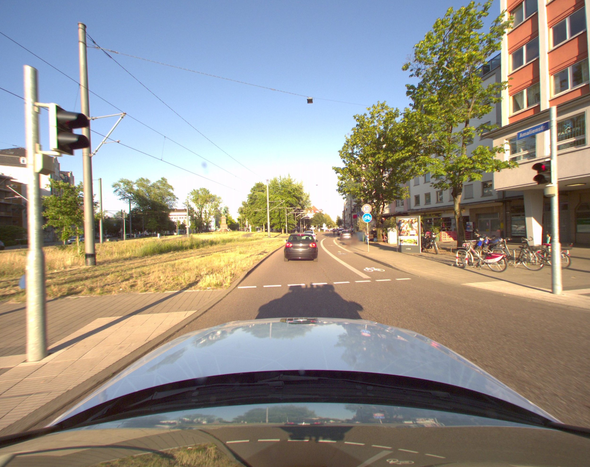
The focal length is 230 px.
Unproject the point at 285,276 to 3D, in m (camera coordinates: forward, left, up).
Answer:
(7.86, 0.30, -1.45)

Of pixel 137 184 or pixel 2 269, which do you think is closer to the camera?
pixel 2 269

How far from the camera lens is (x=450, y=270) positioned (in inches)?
340

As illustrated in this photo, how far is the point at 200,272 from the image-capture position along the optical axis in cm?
822

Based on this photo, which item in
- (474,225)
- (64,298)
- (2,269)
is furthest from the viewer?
(474,225)

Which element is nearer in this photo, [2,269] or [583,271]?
[583,271]

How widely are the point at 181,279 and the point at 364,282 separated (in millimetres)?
5623

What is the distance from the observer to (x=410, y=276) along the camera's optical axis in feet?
25.4

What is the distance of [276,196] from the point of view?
59817 millimetres

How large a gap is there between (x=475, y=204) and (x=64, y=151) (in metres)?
31.1

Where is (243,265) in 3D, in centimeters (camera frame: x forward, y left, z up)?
(979, 217, -133)

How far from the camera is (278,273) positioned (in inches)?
337

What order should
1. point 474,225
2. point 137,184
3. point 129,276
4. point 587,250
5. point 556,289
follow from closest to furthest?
1. point 556,289
2. point 129,276
3. point 587,250
4. point 474,225
5. point 137,184

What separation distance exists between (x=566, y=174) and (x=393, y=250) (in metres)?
9.93

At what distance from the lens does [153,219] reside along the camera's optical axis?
79111mm

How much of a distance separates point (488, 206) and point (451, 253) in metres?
14.3

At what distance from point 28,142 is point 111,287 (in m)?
4.88

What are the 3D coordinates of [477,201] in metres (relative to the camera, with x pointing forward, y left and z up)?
(24.49, -19.58, 3.42)

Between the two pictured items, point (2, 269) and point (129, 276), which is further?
point (2, 269)

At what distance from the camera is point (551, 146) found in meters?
5.47

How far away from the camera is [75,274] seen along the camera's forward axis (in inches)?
352

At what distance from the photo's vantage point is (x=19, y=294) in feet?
20.0

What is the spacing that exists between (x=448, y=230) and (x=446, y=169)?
755 inches
